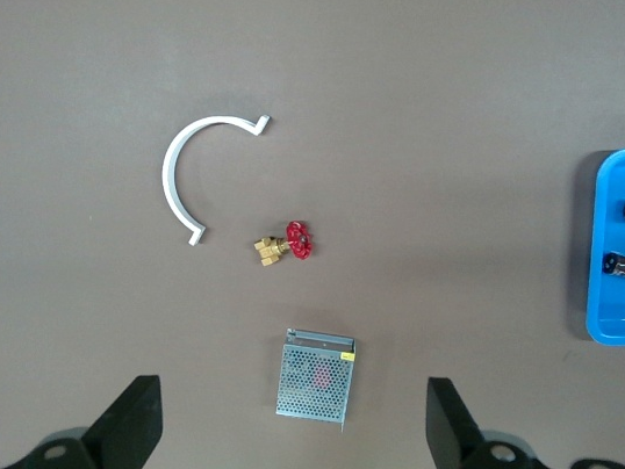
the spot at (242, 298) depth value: 0.649 meters
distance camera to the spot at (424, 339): 0.644 meters
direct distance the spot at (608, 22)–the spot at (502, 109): 0.162 meters
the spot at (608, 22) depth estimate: 0.547 meters
